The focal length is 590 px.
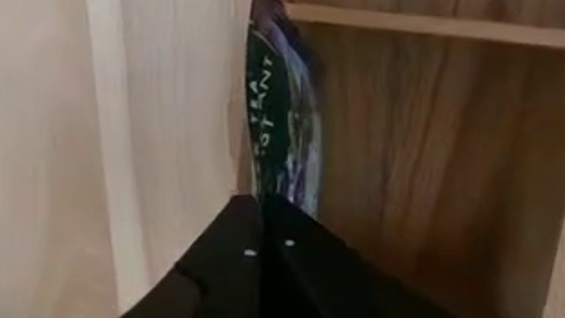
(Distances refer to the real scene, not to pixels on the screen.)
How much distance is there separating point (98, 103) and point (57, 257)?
57 millimetres

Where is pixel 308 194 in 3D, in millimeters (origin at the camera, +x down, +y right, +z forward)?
(7, 5, 121)

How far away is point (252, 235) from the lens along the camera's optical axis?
0.085 metres

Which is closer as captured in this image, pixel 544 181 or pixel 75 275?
pixel 544 181

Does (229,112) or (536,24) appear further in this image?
(229,112)

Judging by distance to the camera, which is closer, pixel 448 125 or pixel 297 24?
pixel 297 24

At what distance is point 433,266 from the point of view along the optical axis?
17.3 cm

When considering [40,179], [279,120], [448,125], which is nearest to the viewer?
[279,120]

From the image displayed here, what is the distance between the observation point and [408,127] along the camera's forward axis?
16.6 centimetres

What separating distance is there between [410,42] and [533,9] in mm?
31

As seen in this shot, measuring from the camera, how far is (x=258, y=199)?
0.331ft

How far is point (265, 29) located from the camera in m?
0.120

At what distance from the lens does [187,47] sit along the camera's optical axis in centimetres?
17.7

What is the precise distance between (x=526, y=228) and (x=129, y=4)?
125 mm

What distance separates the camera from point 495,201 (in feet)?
0.522

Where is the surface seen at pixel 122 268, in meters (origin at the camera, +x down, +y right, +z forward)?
(0.037, -0.055, 0.197)

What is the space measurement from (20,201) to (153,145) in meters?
0.052

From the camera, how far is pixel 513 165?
0.154 meters

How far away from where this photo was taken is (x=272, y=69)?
118 mm

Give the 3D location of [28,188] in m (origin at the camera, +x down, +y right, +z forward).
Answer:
(0.010, -0.087, 0.192)

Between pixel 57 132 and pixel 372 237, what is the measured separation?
10.5 cm

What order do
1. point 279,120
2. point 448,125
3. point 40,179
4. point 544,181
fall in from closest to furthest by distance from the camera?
point 279,120 < point 544,181 < point 448,125 < point 40,179

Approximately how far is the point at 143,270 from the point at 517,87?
12.6 centimetres
